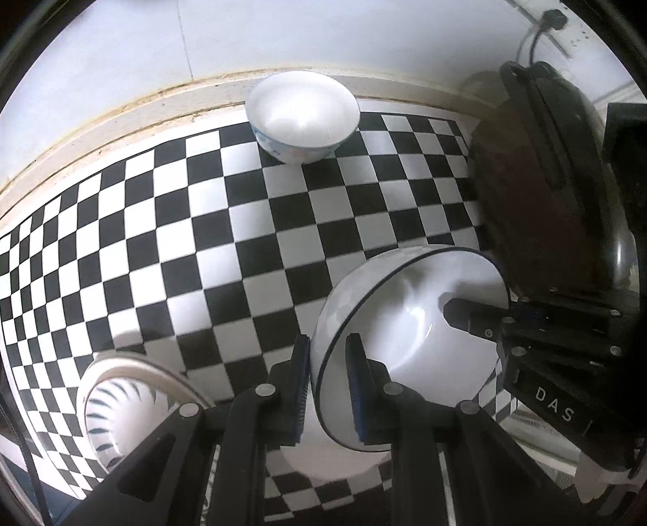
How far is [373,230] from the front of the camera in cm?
28.2

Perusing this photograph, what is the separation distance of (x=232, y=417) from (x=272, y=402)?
1.5 cm

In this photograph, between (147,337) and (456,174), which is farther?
(456,174)

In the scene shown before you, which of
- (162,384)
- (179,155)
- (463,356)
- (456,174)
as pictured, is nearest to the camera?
(463,356)

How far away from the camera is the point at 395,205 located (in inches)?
11.53

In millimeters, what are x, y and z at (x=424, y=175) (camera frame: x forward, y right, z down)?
(310, 136, -120)

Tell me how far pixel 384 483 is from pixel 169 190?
462 millimetres

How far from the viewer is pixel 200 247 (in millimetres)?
240

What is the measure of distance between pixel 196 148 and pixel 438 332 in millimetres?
309

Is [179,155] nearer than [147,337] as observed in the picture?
No

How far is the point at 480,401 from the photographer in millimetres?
285

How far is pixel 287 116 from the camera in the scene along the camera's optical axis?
0.28 m

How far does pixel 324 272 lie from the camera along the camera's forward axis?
0.866 feet

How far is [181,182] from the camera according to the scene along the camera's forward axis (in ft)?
0.80

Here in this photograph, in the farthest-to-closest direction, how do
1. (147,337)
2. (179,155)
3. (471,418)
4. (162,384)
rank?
(179,155) > (147,337) > (162,384) > (471,418)

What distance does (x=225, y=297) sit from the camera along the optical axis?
0.785 feet

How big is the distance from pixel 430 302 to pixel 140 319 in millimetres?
277

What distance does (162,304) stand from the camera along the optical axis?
0.732 feet

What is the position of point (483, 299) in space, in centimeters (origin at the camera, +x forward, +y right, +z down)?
(13.2, 9.9, 2.1)

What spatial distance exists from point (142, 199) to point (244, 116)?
6.25 inches

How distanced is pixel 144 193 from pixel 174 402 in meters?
0.23

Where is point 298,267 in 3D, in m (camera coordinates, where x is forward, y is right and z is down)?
(0.259, -0.026, 0.005)
